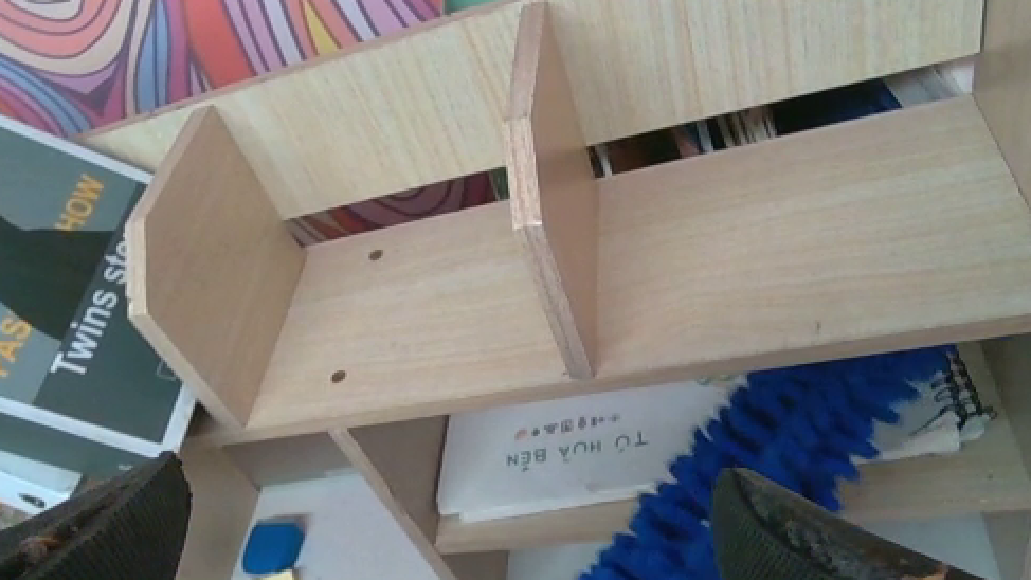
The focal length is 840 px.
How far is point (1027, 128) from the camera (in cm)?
33.2
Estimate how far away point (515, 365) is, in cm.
39.3
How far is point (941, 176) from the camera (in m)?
0.37
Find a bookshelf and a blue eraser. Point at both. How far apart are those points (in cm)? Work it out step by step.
Bookshelf: at (970, 216), depth ≈ 35.0 cm
Blue eraser: at (274, 545), depth ≈ 69.8 cm
Offset in the image plane ≈ 42.1 cm
Depth offset = 69.8 − 35.0 = 34.8 cm
Straight-line distance = √(offset in the image plane² + depth offset²) = √(42.1² + 34.8²) = 54.6 cm
